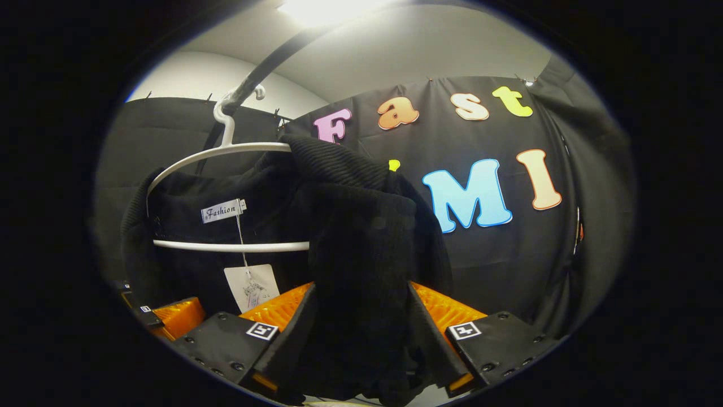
Measured in 3D, the distance from the surface at x=378, y=134 to the white paper tag at x=251, y=285 is 94.0 centimetres.
The camera is separated from the sweater at x=361, y=237 by 12.7 centimetres.
The white paper tag at x=251, y=285 has a depth from the camera of 13.6 centimetres.
In camera coordinates, the surface at x=491, y=146 has a depth of 62.7 centimetres.
